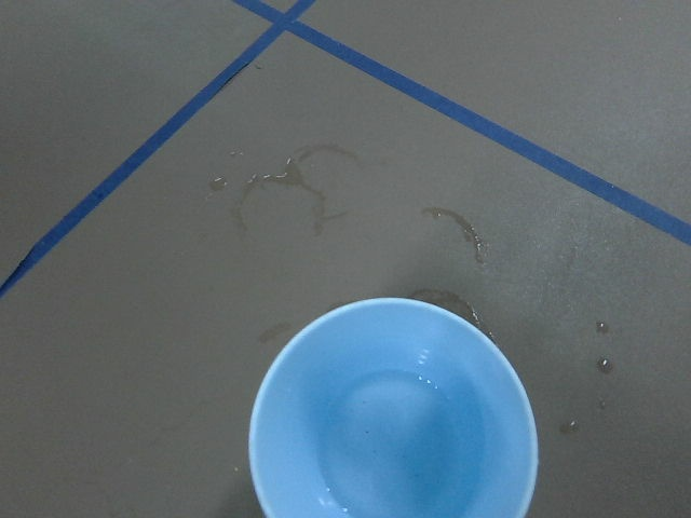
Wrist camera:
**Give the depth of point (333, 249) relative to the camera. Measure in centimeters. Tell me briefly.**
The camera sees point (333, 249) at a depth of 25.1 centimeters.

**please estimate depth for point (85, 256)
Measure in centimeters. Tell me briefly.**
Point (85, 256) lies at roughly 26.3 centimeters from the camera.

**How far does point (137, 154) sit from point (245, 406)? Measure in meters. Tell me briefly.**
The Euclidean distance from point (245, 406) to point (137, 154) measures 0.158 meters.

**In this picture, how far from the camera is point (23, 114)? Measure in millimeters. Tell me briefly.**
Measured from the camera, point (23, 114) is 306 millimeters away.

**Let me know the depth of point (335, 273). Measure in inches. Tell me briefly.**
In camera coordinates, point (335, 273) has a depth of 9.7 inches.

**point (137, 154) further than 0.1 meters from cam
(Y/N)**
Y.

